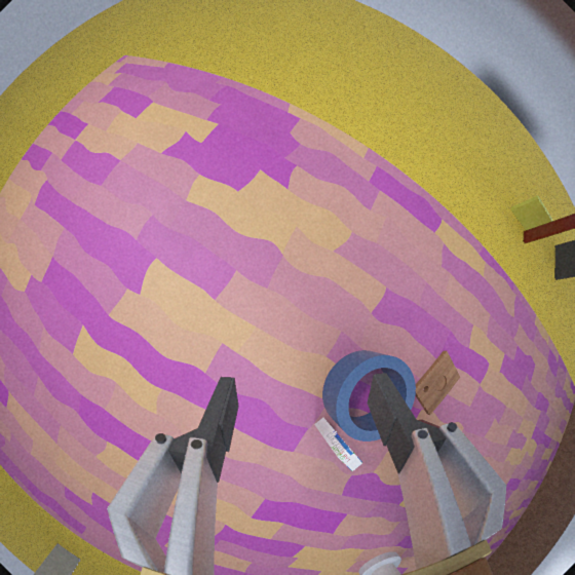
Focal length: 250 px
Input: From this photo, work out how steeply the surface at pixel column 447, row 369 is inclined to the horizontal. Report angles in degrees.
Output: 0°
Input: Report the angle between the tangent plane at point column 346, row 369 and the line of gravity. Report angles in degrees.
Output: 1°
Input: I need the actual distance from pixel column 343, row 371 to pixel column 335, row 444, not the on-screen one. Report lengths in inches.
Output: 3in
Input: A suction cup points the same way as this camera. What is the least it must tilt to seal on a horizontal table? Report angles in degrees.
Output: 12°
